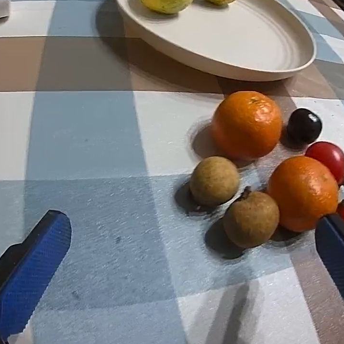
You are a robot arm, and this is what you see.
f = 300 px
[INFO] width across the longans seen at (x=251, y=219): 28 mm
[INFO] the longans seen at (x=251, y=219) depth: 129 mm
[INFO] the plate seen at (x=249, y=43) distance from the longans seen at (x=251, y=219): 191 mm
